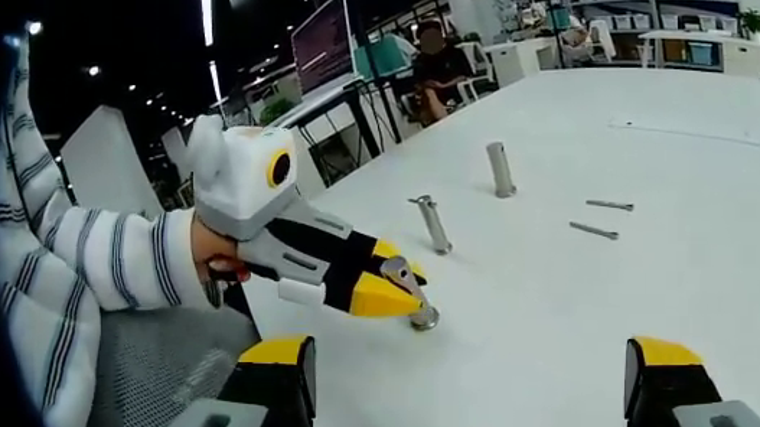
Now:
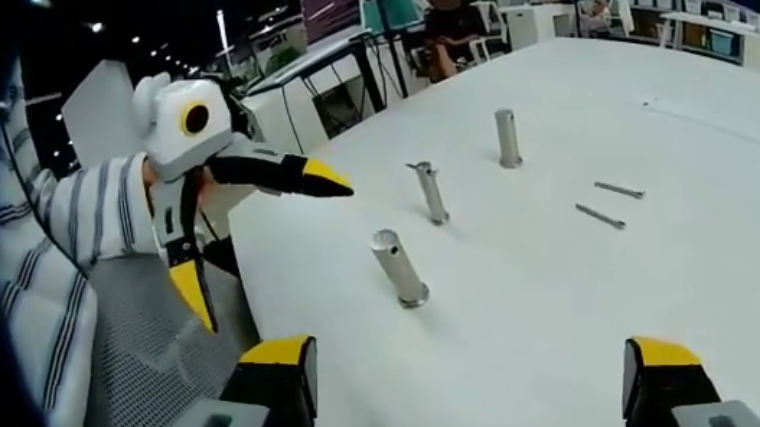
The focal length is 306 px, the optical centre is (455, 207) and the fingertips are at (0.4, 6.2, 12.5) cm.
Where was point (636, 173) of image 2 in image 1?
[625, 188]
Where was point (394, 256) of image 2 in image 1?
[403, 279]
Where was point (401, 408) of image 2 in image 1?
[416, 423]
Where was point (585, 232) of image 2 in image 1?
[579, 248]
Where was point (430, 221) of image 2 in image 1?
[434, 251]
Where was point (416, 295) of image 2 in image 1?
[426, 318]
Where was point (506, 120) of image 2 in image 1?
[498, 152]
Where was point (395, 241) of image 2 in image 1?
[404, 266]
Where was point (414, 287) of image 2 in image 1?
[425, 311]
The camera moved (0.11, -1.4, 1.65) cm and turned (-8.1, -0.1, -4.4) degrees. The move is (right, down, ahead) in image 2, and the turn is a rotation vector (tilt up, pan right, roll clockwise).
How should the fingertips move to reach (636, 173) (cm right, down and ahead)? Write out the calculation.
Match in image 1: (625, 188)
Lens distortion: too large to triangulate
Depth by eye: about 28.6 cm
Right of the camera: about 19.5 cm
Down from the camera: about -3.6 cm
Offset = (right, down, depth) - fingertips = (19.5, -3.6, 28.6) - (0.4, 6.2, 12.5) = (19.1, -9.8, 16.1) cm
Is that point where the fingertips would close? no
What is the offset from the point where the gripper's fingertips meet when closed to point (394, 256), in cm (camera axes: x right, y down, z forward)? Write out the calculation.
Match in image 1: (403, 279)
Lens distortion: small
With the camera's turn undone = (403, 279) rotated by (8.1, 0.1, 4.4) degrees = (401, 231)
Disparity in y = 231 - 256 = -25 px
Pixels from centre = 231 - 207 = 24 px
Depth = (focal length * move down - pixels from centre * move ahead) / disparity = (306 * (-1.4) - 24 * 1.65) / (-25) = (-428.4 - 39.6) / (-25) = -468 / (-25) = 18.7 cm
Right of the camera = (x - centre x) * depth / focal length = (394 - 455) * 18.7 / 306 = -3.7 cm
Down from the camera = (y - centre y) * depth / focal length = (256 - 207) * 18.7 / 306 = 3.0 cm
Offset = (right, down, depth) - fingertips = (-3.7, 3.0, 18.7) - (0.4, 6.2, 12.5) = (-4.1, -3.2, 6.2) cm
Is that point where the fingertips would close? no
